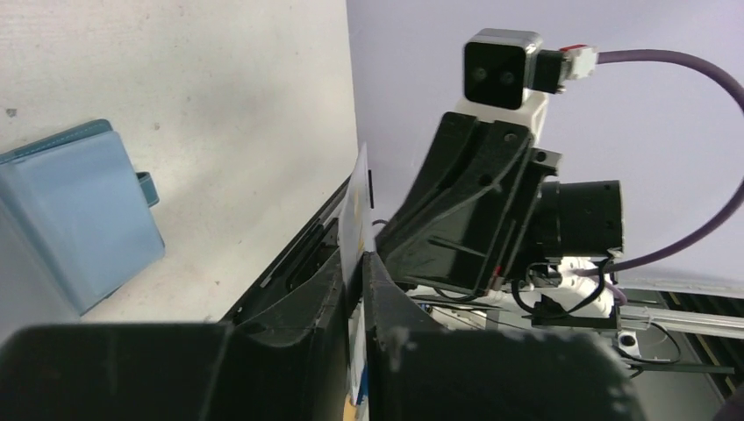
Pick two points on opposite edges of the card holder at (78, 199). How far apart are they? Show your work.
Real span ≈ 11.4 cm
Edges: (82, 125), (82, 313)
Span in pixels = 313 - 125 = 188 px
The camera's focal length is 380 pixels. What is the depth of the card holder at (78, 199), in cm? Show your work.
Depth = focal length * real span / span in pixels = 380 * 11.4 / 188 = 23.0 cm
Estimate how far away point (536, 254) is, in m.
0.303
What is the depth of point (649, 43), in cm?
59.5
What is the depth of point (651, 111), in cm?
63.1
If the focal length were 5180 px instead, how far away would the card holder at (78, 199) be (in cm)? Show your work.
Depth = focal length * real span / span in pixels = 5180 * 11.4 / 188 = 314.1 cm
